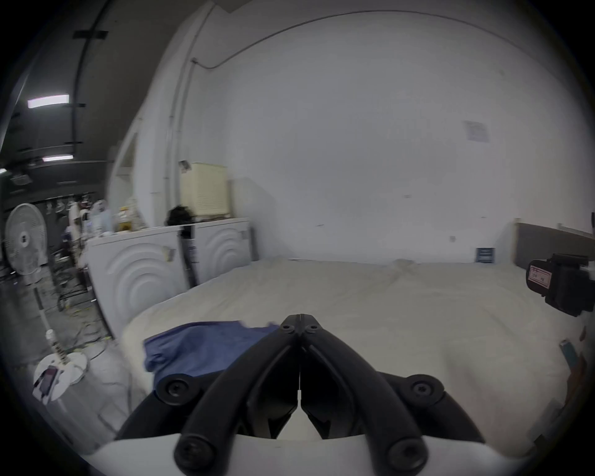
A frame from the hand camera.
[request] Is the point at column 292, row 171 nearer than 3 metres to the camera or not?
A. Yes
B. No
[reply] A. Yes
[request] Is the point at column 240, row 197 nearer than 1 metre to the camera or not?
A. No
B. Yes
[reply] A. No
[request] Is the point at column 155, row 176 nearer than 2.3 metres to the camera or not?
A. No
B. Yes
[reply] B. Yes
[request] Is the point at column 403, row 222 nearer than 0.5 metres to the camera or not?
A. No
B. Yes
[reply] A. No
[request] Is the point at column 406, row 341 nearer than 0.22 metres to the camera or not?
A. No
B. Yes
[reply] A. No
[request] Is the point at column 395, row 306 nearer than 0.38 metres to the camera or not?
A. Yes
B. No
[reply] B. No
